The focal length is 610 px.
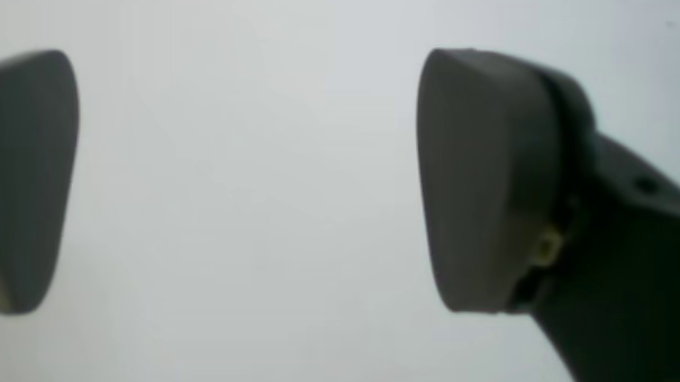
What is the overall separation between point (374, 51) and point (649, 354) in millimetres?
188

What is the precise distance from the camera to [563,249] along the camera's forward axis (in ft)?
0.276

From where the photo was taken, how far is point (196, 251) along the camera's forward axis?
225mm

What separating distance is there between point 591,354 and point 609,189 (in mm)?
22

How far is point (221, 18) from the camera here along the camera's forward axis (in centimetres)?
26.4

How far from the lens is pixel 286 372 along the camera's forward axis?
0.205 meters

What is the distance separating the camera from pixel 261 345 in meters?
0.209

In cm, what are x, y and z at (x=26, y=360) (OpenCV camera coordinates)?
(-11.4, 6.2, 21.7)

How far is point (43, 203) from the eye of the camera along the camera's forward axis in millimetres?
91

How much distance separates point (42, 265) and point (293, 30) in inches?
7.31

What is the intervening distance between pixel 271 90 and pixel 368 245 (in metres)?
0.076

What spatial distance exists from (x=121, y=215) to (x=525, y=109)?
0.191 m

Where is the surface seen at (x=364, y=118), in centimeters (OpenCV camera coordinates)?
(0.9, -2.8, 23.6)

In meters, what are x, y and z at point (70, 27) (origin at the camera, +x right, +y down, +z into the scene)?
(-0.130, -0.079, 0.275)

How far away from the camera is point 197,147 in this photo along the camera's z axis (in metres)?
0.241

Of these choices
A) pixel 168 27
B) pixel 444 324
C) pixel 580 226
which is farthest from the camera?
pixel 168 27

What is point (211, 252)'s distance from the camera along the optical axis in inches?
8.80

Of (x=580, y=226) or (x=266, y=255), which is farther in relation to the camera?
(x=266, y=255)

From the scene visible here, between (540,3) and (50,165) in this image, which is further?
(540,3)

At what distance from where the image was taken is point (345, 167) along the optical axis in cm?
23.0

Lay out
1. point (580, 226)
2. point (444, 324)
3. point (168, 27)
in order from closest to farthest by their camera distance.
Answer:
point (580, 226) < point (444, 324) < point (168, 27)

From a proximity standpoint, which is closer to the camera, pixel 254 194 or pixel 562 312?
pixel 562 312

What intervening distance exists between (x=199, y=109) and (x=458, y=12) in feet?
0.370
